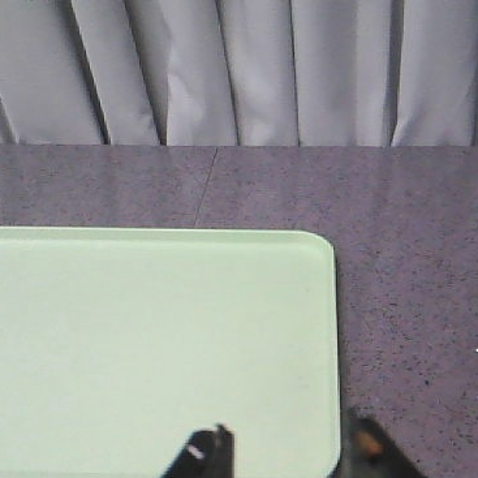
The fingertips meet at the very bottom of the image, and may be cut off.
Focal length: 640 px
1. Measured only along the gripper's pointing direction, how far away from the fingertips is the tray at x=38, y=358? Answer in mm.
302
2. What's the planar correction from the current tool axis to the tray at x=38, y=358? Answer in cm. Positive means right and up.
[-16.7, -12.4]
